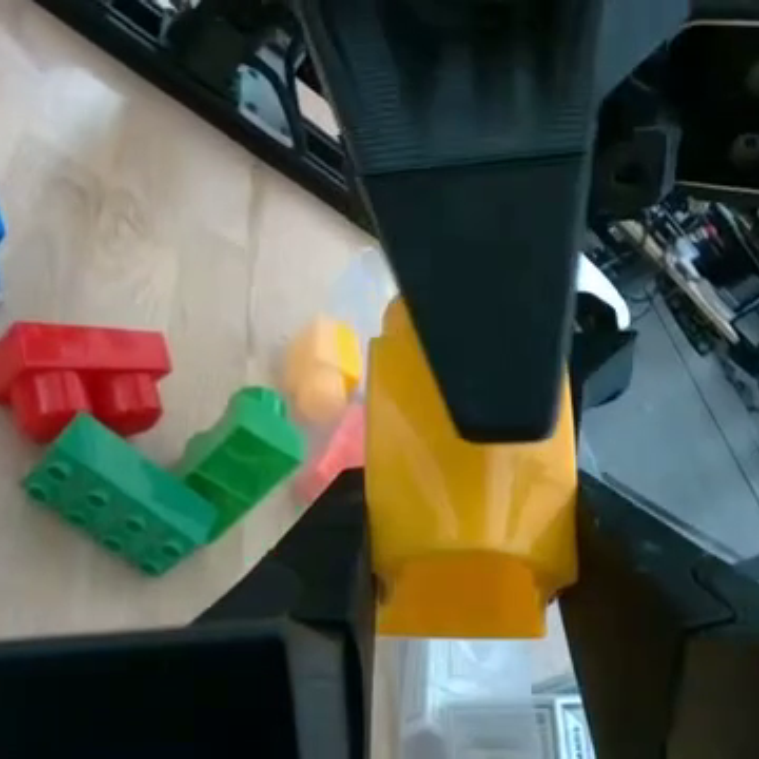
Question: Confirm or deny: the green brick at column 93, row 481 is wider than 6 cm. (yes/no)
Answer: No

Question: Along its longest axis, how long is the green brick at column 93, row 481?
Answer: About 6.3 cm, I think.

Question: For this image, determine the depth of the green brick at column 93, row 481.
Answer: Around 23.9 cm.

